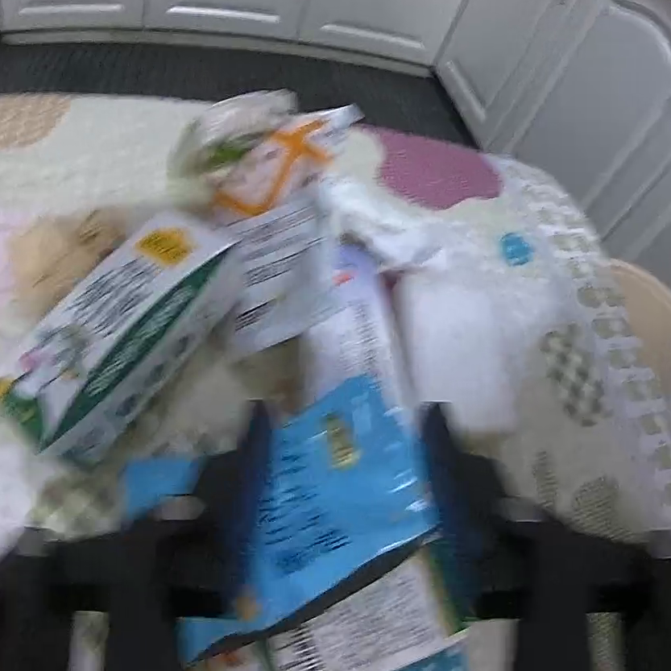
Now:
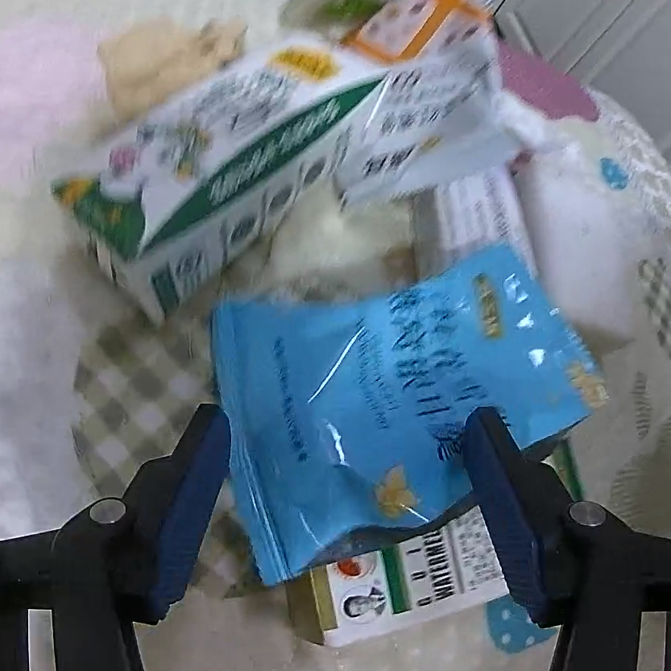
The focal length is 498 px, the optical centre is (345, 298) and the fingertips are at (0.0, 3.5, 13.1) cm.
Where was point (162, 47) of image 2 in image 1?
[54, 246]
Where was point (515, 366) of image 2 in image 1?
[362, 491]
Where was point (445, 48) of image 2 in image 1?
[296, 195]
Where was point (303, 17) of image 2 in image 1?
[184, 170]
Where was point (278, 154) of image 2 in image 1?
[144, 342]
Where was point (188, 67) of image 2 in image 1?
[75, 262]
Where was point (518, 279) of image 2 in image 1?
[369, 411]
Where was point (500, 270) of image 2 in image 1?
[351, 405]
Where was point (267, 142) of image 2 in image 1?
[135, 334]
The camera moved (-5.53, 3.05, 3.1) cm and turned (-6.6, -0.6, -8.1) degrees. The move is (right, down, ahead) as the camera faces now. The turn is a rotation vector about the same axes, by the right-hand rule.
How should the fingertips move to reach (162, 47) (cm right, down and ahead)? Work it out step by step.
Same point in image 1: (54, 246)
Lens distortion: too large to triangulate
Depth by eye ≈ 16.3 cm
Right of the camera ≈ -7.0 cm
Down from the camera ≈ -9.6 cm
From the fingertips = (right, down, depth) - fingertips = (-7.0, -9.6, 16.3) - (0.0, 3.5, 13.1) = (-7.0, -13.1, 3.2) cm
If I closed now, would that point be between the fingertips? no
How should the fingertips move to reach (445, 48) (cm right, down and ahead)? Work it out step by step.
Same point in image 1: (296, 195)
Lens distortion: too large to triangulate
Depth by eye ≈ 19.1 cm
Right of the camera ≈ 4.2 cm
Down from the camera ≈ -10.7 cm
From the fingertips = (right, down, depth) - fingertips = (4.2, -10.7, 19.1) - (0.0, 3.5, 13.1) = (4.2, -14.2, 6.0) cm
If I closed now, would that point be between the fingertips? no
